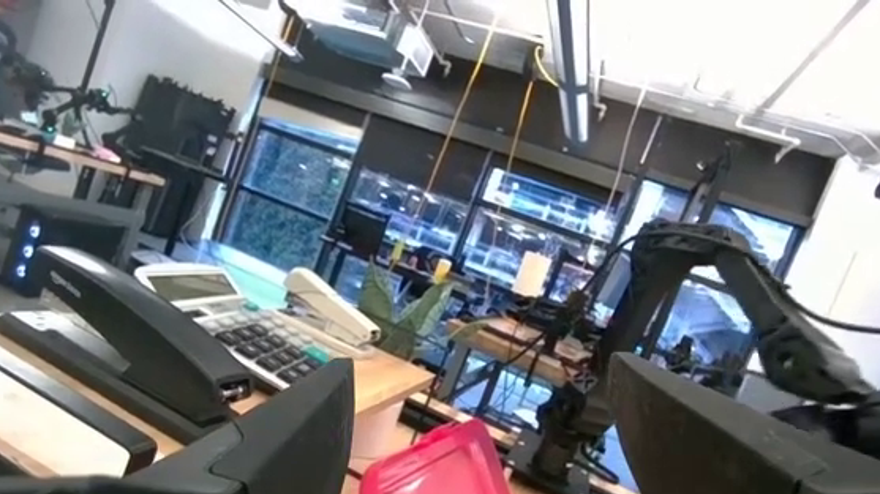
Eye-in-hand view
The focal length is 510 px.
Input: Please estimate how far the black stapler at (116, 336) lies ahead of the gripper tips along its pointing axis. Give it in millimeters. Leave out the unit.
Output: 151
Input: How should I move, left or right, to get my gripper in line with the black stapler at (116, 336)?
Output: left
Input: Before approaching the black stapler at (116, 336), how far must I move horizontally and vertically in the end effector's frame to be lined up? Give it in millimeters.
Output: left 183 / down 62
